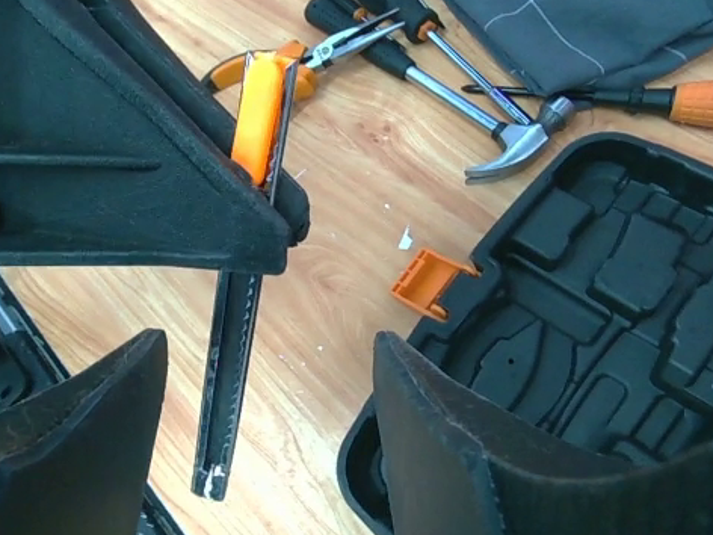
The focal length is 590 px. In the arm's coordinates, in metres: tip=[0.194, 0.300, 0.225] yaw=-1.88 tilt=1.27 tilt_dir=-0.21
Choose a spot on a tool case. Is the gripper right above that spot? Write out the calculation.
Tool case: pixel (630, 274)
Where the gripper would land: (267, 346)
Offset right in the picture ≈ 0.131 m
Offset up in the picture ≈ 0.072 m
Picture right, in the arm's axes = (cos(yaw), sin(yaw)) = (cos(-1.88), sin(-1.88)) = (-0.304, -0.953)
Picture up, in the arm's axes = (-sin(yaw), cos(yaw)) = (0.953, -0.304)
Move = offset right × picture right + offset up × picture up = 0.131 × (-0.304, -0.953) + 0.072 × (0.953, -0.304) = (0.029, -0.147) m
New position = tip + move = (0.194, 0.300) + (0.029, -0.147) = (0.223, 0.153) m
Distance to move = √(0.029² + (-0.147)²) = 0.150 m
Lined up (within 0.02 m)? 0.150 ≥ 0.02, so no
